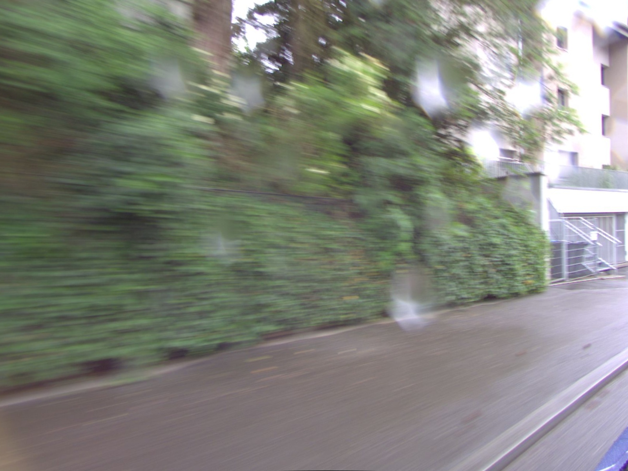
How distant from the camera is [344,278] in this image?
210 inches

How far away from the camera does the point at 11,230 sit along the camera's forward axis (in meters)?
3.20

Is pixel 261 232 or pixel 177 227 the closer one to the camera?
pixel 177 227

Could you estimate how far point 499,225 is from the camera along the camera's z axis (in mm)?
7933

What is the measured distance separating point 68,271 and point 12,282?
0.37 m

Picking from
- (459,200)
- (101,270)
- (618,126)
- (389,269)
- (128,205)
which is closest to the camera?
(128,205)

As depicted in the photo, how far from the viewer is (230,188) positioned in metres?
5.69

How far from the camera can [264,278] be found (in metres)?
4.54

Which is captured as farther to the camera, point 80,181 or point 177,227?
point 177,227

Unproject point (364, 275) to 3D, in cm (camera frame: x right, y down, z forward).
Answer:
(73, 55, 559)

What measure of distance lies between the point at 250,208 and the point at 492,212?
20.4 ft

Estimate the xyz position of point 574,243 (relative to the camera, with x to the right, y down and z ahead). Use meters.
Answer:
(7.34, 0.21, 10.69)

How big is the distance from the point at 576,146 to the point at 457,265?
15.8 metres

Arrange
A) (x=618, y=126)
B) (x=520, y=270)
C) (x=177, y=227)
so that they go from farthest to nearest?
(x=618, y=126) → (x=520, y=270) → (x=177, y=227)

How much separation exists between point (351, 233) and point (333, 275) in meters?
0.73

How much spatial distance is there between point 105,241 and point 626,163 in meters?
27.1

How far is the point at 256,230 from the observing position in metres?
4.60

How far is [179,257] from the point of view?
3861 mm

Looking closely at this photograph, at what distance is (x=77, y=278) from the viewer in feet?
10.9

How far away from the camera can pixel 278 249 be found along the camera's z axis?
4.70m

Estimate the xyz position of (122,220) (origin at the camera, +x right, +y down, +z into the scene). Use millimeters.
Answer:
(-1798, -132, 3741)

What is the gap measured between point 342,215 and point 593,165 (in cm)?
1710

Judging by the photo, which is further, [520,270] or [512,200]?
[512,200]
